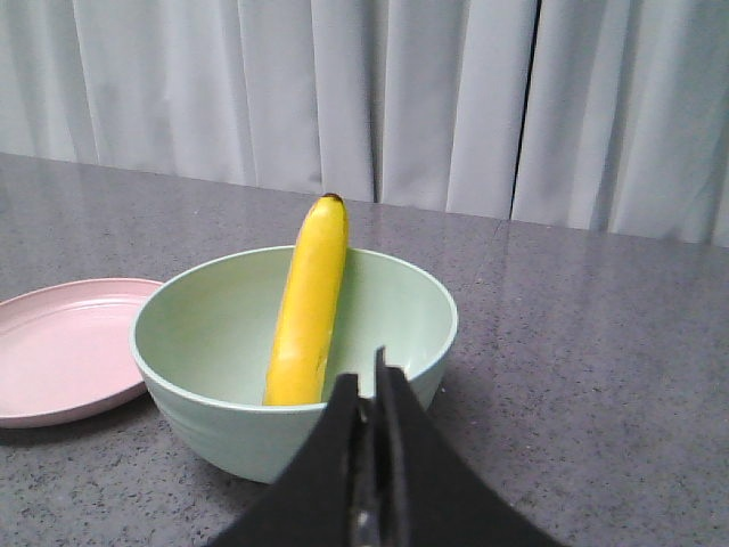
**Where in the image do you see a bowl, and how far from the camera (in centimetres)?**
(206,343), 40.7 centimetres

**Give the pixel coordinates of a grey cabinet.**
No grey cabinet in this image

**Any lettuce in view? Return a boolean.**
False

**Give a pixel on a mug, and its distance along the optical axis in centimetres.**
No mug visible

